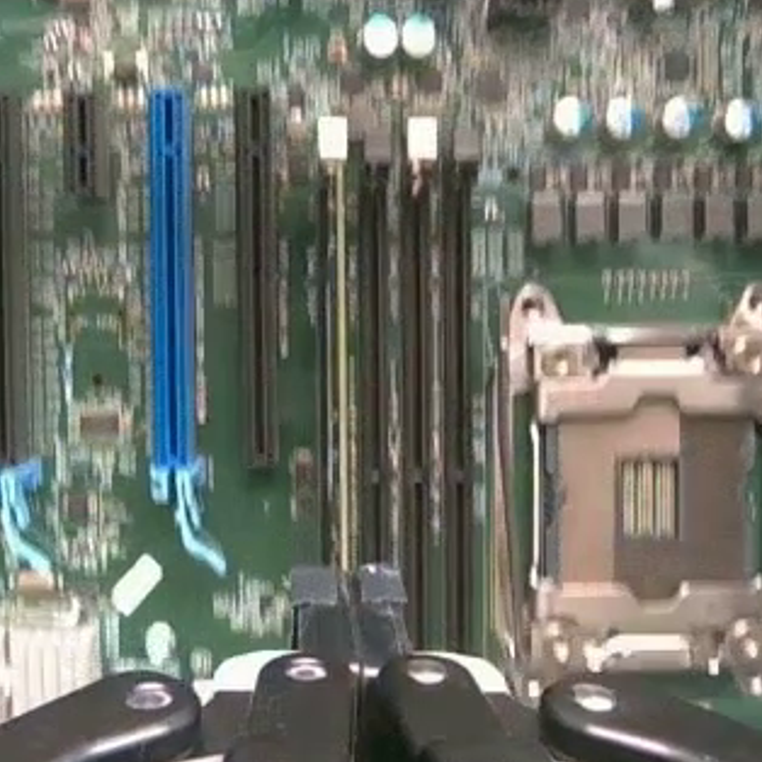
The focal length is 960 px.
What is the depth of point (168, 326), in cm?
22.8
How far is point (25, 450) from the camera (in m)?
0.233
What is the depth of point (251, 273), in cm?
23.2
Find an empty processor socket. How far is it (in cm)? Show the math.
Pixel: (656, 467)
Opposite edges: (661, 328), (669, 668)
Span in the image = √((669 - 661)² + (668 - 328)²) = 340 px
True span ≈ 8.3 cm
Distance = focal length · true span / span in the image = 960 · 8.3 / 340 = 23.4 cm
